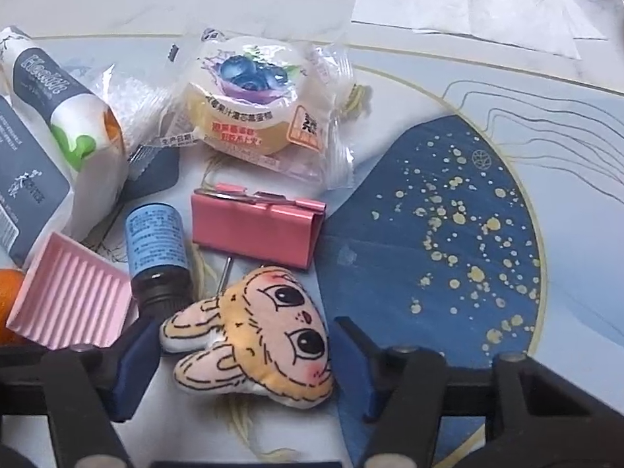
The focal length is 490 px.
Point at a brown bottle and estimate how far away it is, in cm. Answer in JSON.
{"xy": [156, 250], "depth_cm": 18.3}
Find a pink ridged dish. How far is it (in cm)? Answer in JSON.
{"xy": [74, 296], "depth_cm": 16.8}
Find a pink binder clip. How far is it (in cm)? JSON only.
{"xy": [255, 227], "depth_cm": 19.3}
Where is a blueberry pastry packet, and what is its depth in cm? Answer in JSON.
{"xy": [258, 98], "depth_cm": 21.4}
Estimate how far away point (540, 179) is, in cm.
21.4
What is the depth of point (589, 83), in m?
0.255
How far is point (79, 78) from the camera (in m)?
0.310
